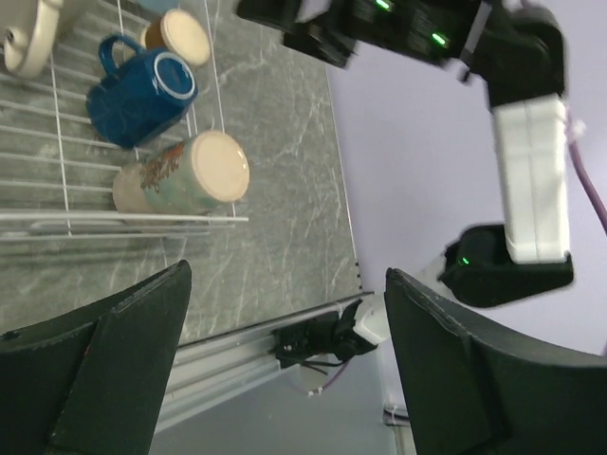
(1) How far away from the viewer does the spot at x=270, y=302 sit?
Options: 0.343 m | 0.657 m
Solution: 0.657 m
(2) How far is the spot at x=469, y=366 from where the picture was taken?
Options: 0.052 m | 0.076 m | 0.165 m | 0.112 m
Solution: 0.076 m
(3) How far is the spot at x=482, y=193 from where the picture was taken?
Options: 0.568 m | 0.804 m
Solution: 0.804 m
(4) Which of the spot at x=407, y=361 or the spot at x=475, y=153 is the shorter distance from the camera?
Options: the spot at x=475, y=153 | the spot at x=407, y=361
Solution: the spot at x=407, y=361
